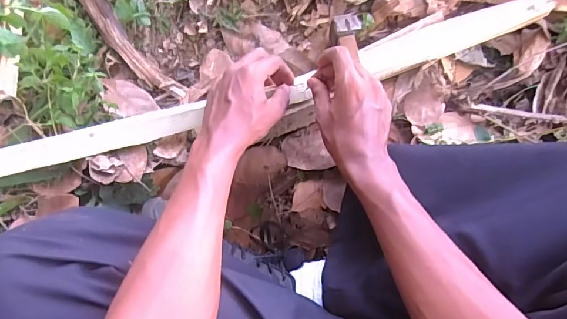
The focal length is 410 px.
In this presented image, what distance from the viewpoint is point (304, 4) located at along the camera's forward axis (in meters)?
0.573

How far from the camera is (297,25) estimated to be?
1.889 feet

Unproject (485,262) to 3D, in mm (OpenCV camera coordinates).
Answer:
(182, 94, 385)

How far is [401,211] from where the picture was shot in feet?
1.254

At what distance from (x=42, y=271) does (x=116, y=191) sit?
19.4cm

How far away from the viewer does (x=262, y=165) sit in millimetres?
519

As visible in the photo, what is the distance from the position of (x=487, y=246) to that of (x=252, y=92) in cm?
26.9

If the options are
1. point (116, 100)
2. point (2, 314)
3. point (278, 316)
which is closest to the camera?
point (2, 314)

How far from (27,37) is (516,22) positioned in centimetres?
61.6

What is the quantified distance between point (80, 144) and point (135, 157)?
0.065 meters

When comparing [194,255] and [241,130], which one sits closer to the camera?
[194,255]

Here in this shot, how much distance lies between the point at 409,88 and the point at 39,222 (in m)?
0.441

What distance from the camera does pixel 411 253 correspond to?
367mm

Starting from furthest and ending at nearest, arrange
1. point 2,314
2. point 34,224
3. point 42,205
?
point 42,205
point 34,224
point 2,314

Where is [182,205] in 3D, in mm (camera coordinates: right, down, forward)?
(-90, 40, 356)

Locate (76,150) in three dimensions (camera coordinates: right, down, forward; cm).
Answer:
(-24.7, -1.1, 47.2)

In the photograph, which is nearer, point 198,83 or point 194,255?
point 194,255

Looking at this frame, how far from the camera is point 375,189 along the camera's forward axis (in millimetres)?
396

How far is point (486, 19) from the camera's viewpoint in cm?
54.6

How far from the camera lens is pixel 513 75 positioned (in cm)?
53.5

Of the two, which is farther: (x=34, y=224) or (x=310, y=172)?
(x=310, y=172)

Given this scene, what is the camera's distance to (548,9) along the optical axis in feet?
1.796

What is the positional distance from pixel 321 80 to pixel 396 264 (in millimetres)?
215
